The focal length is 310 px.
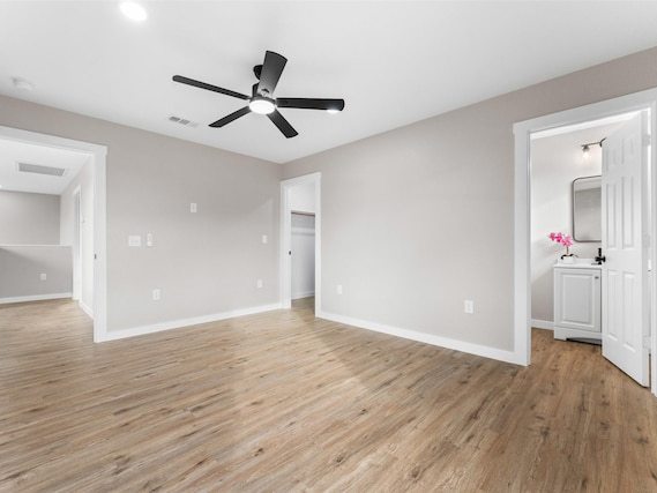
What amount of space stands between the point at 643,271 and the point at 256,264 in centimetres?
428

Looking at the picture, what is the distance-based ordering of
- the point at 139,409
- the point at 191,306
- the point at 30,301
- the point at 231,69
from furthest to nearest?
the point at 30,301 > the point at 191,306 > the point at 231,69 > the point at 139,409

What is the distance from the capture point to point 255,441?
1663 mm

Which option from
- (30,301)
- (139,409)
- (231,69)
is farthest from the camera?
(30,301)

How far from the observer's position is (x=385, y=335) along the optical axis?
3.73m

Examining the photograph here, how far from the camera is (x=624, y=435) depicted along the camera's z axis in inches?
71.1

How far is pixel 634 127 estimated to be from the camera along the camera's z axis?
2.54 meters

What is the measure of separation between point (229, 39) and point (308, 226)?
437 centimetres

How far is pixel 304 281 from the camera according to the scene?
626cm

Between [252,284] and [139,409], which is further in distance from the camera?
[252,284]

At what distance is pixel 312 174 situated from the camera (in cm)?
472

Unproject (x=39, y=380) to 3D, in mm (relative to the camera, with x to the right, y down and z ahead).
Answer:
(-2314, 1071, 2347)

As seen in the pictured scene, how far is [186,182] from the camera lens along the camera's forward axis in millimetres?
4069

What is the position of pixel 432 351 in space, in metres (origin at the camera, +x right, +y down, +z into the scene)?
(1.04, 1.06, 3.17)

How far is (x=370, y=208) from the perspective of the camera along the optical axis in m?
4.02

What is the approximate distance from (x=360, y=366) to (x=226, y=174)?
331 cm

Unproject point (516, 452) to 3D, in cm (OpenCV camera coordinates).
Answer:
(97, 106, 164)

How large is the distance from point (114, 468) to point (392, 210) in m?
3.32

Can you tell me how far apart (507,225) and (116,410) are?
135 inches

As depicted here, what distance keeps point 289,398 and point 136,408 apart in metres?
1.00

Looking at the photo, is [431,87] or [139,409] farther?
[431,87]

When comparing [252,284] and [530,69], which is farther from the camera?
[252,284]

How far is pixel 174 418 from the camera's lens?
186 centimetres
